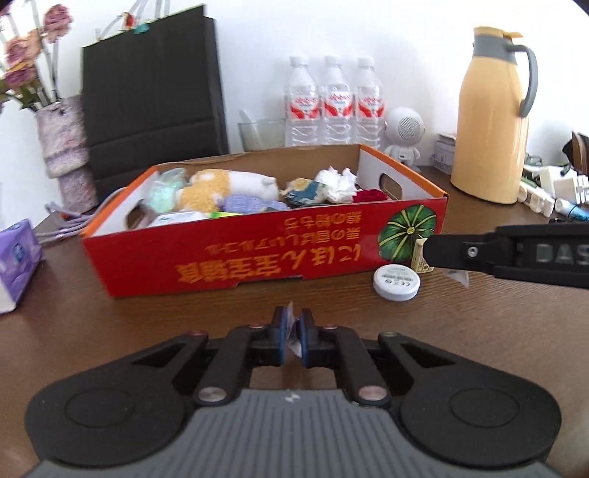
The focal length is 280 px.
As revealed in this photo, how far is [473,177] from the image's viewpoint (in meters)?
0.383

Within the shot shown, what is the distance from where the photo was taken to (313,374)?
160mm

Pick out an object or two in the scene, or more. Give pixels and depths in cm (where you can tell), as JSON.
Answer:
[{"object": "white robot speaker", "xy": [404, 132], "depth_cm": 45.7}, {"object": "red cardboard box", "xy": [236, 257], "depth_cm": 21.5}, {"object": "black paper bag", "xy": [151, 91], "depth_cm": 34.3}, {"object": "yellow thermos jug", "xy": [491, 118], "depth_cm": 31.6}, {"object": "small clear plastic packet", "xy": [292, 331]}, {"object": "white round disc", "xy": [397, 283], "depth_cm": 21.4}]

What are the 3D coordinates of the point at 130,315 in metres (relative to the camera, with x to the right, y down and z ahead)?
(-0.144, 0.061, 0.207)

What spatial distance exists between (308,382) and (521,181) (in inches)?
22.19

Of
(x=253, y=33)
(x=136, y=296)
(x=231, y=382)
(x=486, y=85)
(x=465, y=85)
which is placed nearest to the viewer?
(x=231, y=382)

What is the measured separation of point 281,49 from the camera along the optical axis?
0.420 meters

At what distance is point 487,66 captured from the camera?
0.284 metres

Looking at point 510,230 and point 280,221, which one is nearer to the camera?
point 510,230

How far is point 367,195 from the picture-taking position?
292mm

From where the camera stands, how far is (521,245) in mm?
68

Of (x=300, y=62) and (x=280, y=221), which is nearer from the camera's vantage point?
(x=280, y=221)

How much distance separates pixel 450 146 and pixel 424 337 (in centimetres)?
46.6

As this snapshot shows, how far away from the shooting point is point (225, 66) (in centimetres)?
42.7

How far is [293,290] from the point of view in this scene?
0.753 ft

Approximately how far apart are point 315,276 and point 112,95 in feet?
1.431

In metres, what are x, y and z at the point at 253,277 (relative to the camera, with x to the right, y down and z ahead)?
(-0.033, 0.026, 0.229)

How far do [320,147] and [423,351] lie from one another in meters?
0.367
